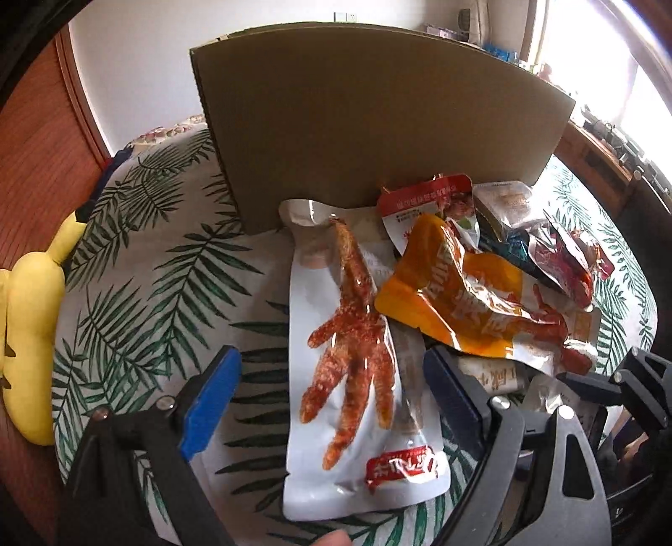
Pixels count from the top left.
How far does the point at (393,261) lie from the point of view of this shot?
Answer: 5.7 inches
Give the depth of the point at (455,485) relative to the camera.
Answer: 3.4 inches
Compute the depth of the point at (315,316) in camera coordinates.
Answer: 4.8 inches
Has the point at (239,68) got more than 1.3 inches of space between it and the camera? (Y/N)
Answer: Y
